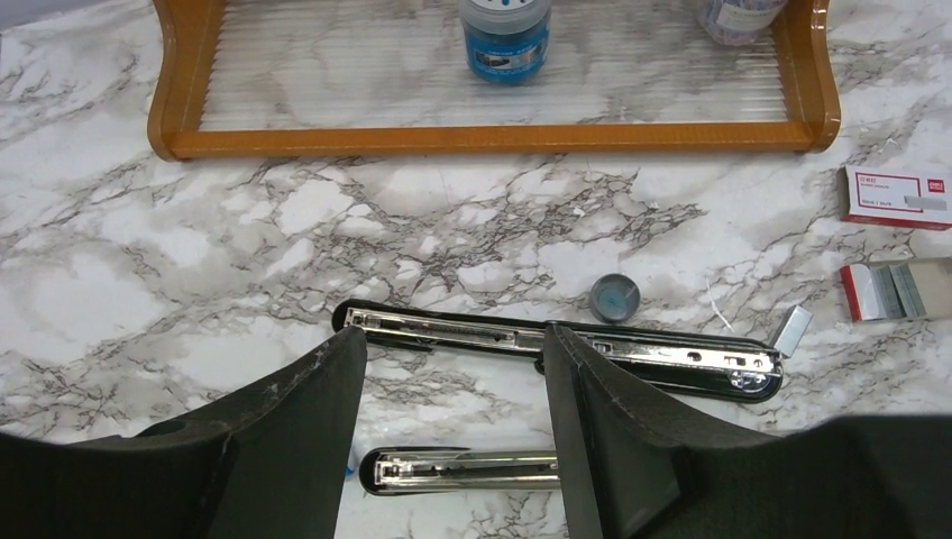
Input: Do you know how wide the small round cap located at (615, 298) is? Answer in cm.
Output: 3.4 cm
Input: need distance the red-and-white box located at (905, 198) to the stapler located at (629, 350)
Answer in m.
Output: 0.229 m
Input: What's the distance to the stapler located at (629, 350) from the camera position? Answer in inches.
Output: 11.8 in
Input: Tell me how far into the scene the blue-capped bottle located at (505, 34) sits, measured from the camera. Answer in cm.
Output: 32.4 cm
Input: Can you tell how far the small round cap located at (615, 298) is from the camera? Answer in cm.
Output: 33.3 cm
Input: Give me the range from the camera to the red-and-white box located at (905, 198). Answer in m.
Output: 0.334 m
